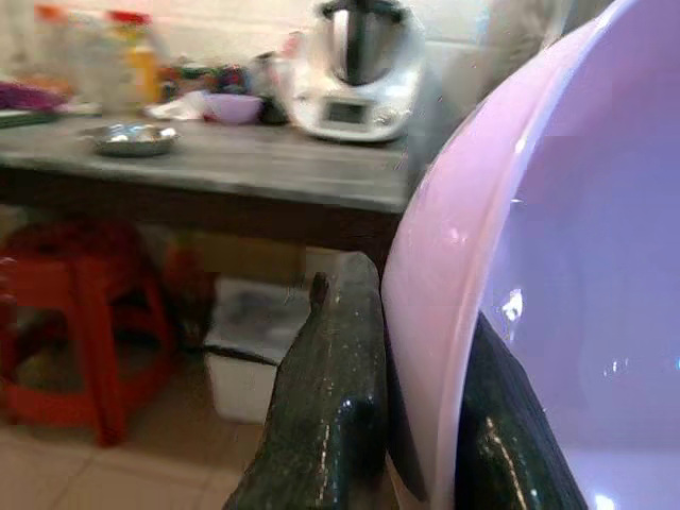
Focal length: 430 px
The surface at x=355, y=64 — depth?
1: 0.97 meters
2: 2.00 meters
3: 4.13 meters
1
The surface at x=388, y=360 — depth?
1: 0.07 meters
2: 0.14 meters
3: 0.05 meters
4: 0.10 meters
1
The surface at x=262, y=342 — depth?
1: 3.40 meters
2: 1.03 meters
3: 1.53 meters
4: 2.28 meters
2
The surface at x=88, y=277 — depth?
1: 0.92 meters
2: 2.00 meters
1
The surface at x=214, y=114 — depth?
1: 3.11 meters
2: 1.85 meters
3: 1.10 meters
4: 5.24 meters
3
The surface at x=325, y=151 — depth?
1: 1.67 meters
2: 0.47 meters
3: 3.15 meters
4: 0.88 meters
4
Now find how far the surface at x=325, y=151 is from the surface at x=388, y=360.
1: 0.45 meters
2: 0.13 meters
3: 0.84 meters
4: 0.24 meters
3
